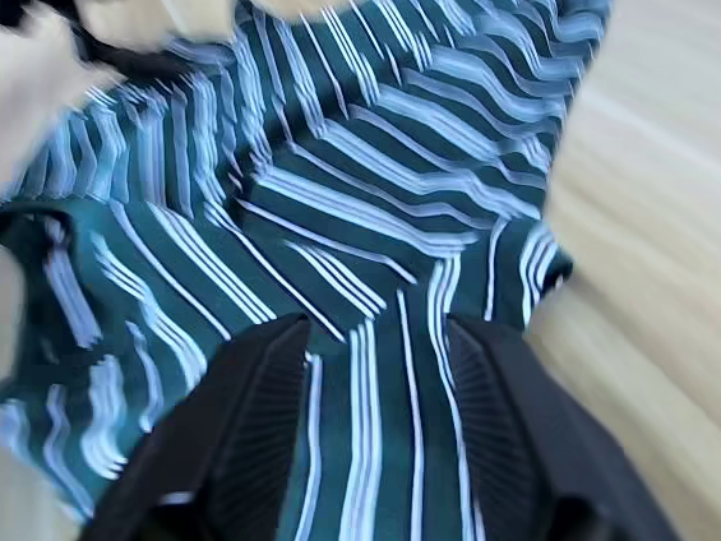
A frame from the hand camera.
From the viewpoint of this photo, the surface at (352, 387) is 0.152 meters away.
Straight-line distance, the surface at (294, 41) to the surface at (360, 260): 0.191 meters.
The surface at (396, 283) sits 0.171 meters from the camera.
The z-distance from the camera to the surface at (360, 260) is 0.183 meters.
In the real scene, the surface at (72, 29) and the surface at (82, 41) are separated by 0.008 meters, point to point.
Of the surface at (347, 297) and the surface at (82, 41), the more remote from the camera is the surface at (82, 41).
